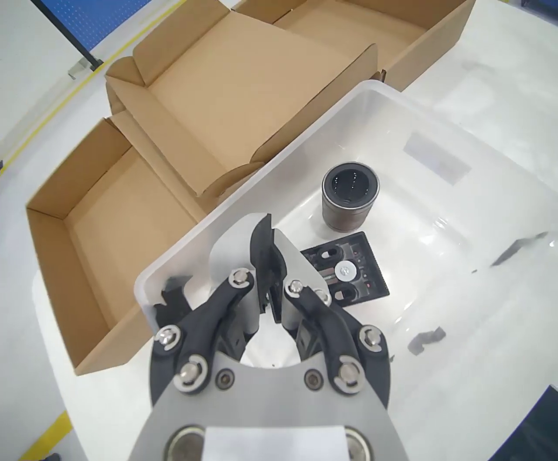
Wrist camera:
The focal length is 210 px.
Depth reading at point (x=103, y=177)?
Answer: 38.0 centimetres.
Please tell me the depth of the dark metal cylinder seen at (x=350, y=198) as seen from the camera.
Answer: 18.9 centimetres.
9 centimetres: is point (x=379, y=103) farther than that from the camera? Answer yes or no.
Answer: Yes.
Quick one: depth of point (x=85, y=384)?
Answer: 27.1 centimetres.
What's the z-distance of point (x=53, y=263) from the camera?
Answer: 28.4 centimetres.
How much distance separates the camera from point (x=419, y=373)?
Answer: 19.4 centimetres.
